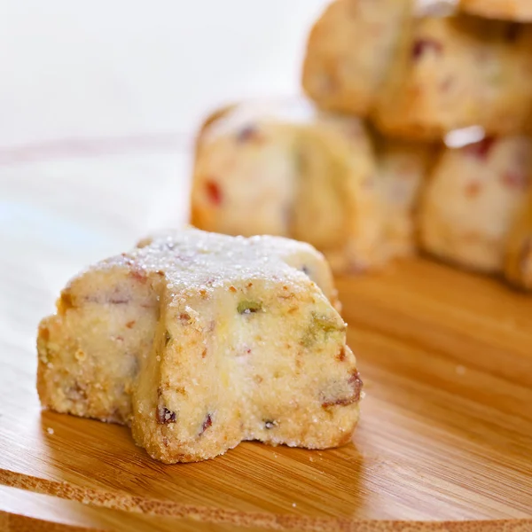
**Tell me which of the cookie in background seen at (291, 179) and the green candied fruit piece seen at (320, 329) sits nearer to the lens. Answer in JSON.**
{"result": "green candied fruit piece"}

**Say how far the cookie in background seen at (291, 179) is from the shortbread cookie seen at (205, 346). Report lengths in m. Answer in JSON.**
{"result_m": 0.080}

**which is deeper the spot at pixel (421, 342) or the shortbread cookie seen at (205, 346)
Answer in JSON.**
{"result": "spot at pixel (421, 342)"}

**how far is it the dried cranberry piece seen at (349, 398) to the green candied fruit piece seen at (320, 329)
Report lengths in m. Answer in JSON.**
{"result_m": 0.010}

